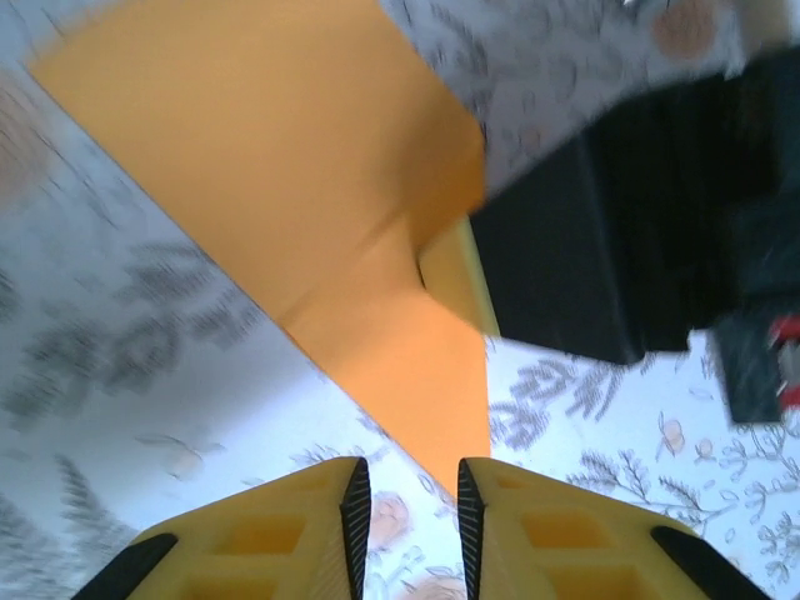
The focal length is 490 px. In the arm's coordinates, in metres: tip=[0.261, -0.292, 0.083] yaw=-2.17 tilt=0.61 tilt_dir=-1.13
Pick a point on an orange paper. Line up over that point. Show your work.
Orange paper: pixel (288, 128)
Where the gripper would land: (343, 421)
Gap right in the picture: about -0.019 m
Gap up in the picture: about 0.093 m
Picture right, in the arm's axes = (cos(yaw), sin(yaw)) = (cos(-2.17), sin(-2.17)) = (-0.564, -0.826)
Picture up, in the arm's axes = (-sin(yaw), cos(yaw)) = (0.826, -0.564)
Move = gap right * picture right + gap up * picture up = -0.019 * (-0.564, -0.826) + 0.093 * (0.826, -0.564) = (0.088, -0.037) m
Target = tip + move = (0.261, -0.292) + (0.088, -0.037) = (0.349, -0.329) m
Distance to move = sqrt(0.088^2 + (-0.037)^2) = 0.095 m
Already lined up (within 0.02 m)? 0.095 >= 0.02, so no
